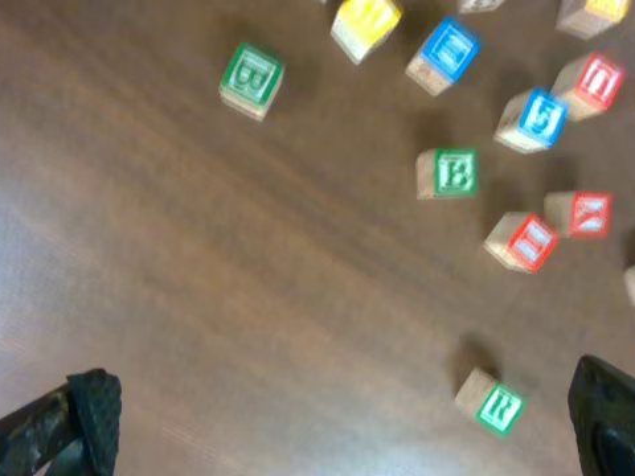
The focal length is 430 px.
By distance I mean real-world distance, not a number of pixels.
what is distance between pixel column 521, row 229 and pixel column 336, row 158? 5.4 in.
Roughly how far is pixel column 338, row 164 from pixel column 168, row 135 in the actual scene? 4.6 in.
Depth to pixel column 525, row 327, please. 13.0 in.
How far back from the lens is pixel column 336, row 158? 12.0 in.
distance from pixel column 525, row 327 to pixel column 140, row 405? 11.4 in.
